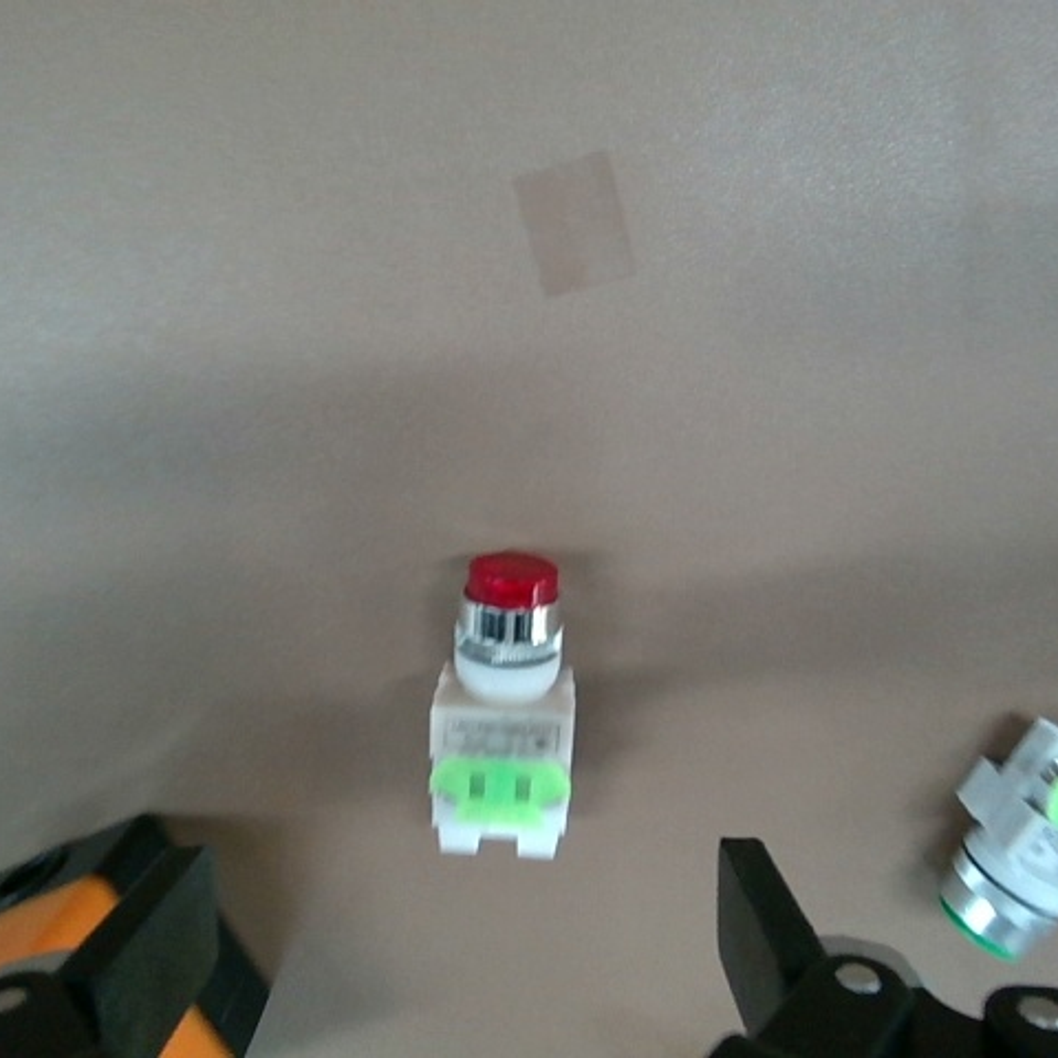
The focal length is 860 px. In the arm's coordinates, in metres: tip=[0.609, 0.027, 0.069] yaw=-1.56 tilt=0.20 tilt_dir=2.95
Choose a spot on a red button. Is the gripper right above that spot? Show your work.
Red button: pixel (505, 708)
Going straight down, the gripper lands at: (492, 726)
Error right in the image ~ 0.004 m
Error up in the image ~ 0.004 m
Image right, in the arm's axes = (cos(yaw), sin(yaw)) = (cos(-1.56), sin(-1.56)) = (0.011, -1.000)
Image up, in the arm's axes = (-sin(yaw), cos(yaw)) = (1.000, 0.011)
Move = error right * image right + error up * image up = 0.004 * (0.011, -1.000) + 0.004 * (1.000, 0.011) = (0.004, -0.004) m
Target = tip + move = (0.609, 0.027) + (0.004, -0.004) = (0.613, 0.023) m
Distance to move = sqrt(0.004**2 + (-0.004)**2) = 0.006 m
Lined up (within 0.02 m)? 0.006 < 0.02, so yes
